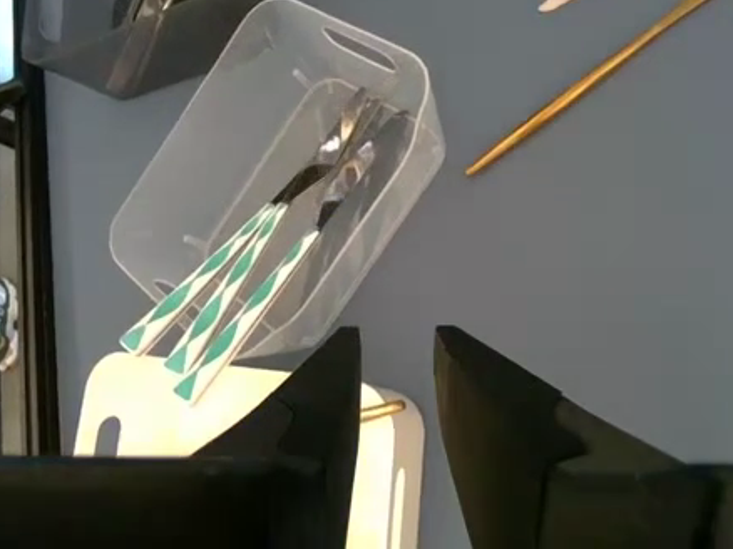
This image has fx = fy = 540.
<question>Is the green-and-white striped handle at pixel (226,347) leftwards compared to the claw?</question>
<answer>Yes.</answer>
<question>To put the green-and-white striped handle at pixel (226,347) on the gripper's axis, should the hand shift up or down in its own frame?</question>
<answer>Down.</answer>
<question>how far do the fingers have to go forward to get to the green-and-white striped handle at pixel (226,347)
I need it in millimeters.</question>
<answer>150 millimeters.</answer>
